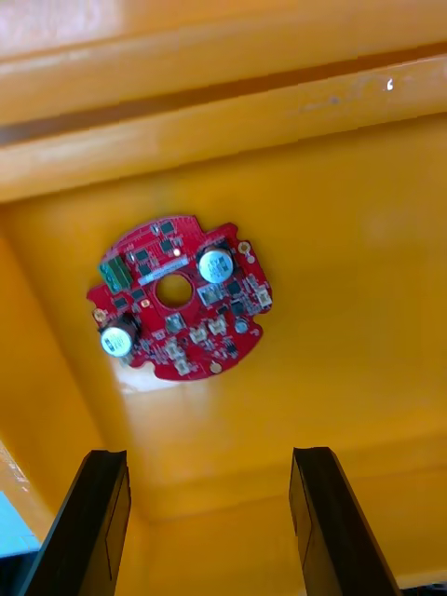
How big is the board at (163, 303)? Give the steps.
Physical size ≈ 9.1 cm
Edge pixels: (97, 324), (263, 272)
Apparent size = √((263 − 97)² + (324 − 272)²) = 174 px
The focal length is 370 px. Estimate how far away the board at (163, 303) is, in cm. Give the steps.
Depth = focal length × physical size ÷ apparent size = 370 × 9.1 ÷ 174 = 19.4 cm
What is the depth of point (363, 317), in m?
0.216
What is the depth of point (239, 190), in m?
0.178
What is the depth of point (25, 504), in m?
0.174
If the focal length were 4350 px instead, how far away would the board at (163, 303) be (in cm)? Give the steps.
Depth = focal length × physical size ÷ apparent size = 4350 × 9.1 ÷ 174 = 227.5 cm
